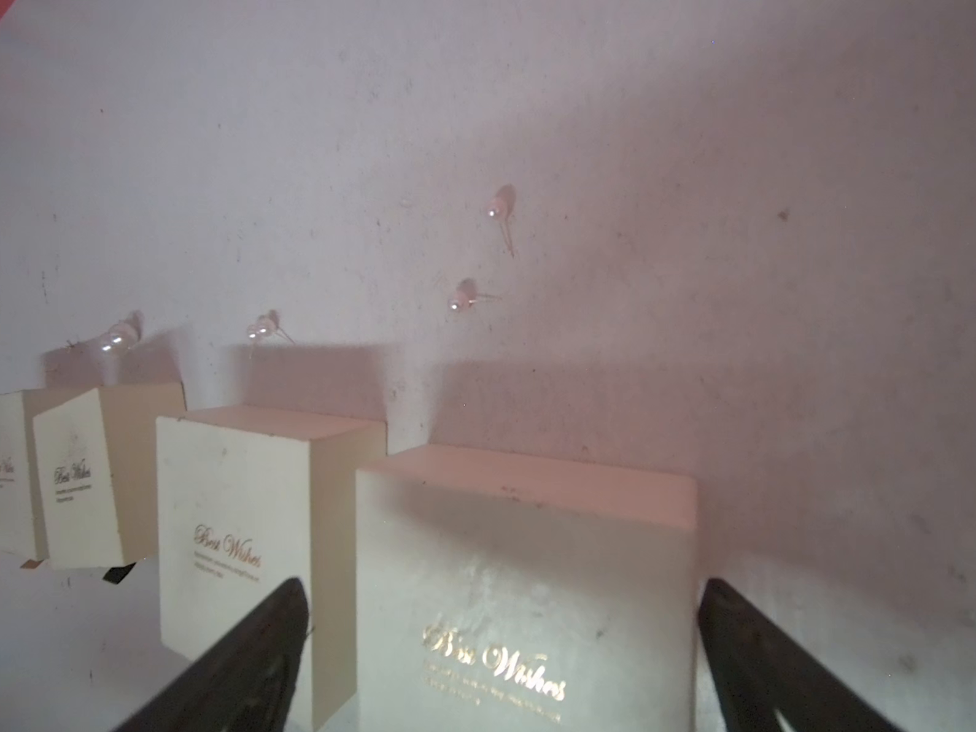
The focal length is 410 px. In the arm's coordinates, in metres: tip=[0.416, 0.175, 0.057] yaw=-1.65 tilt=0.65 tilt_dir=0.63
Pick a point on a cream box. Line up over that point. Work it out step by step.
Cream box: pixel (94, 435)
Where the gripper would land: (506, 601)
Gap right in the image ≈ -0.221 m
Gap up in the image ≈ 0.021 m
Image right, in the arm's axes = (cos(yaw), sin(yaw)) = (cos(-1.65), sin(-1.65)) = (-0.079, -0.997)
Image up, in the arm's axes = (-sin(yaw), cos(yaw)) = (0.997, -0.079)
Move = gap right × image right + gap up × image up = -0.221 × (-0.079, -0.997) + 0.021 × (0.997, -0.079) = (0.038, 0.219) m
New position = tip + move = (0.416, 0.175) + (0.038, 0.219) = (0.454, 0.394) m
Length of the move = √(0.038² + 0.219²) = 0.222 m
Lined up to begin with (within 0.02 m)? 0.222 ≥ 0.02, so no
